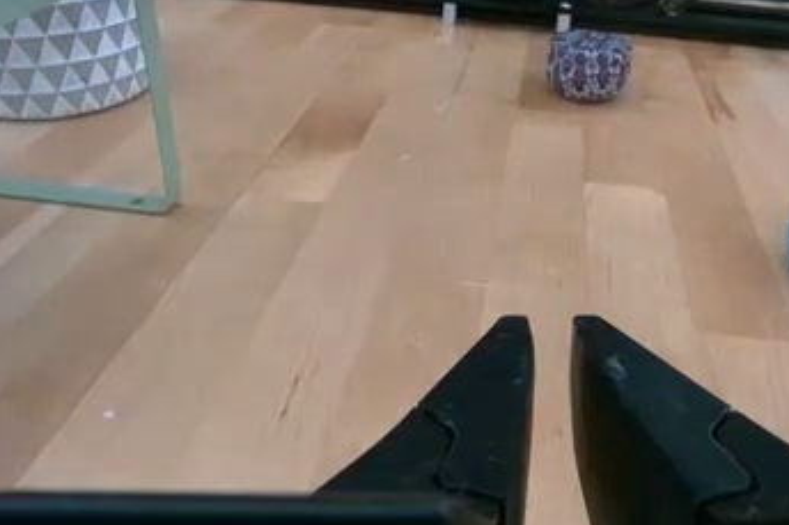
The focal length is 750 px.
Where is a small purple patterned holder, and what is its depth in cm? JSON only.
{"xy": [590, 60], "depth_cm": 52.8}
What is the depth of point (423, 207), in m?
0.417
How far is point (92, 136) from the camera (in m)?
0.467
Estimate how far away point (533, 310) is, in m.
0.344
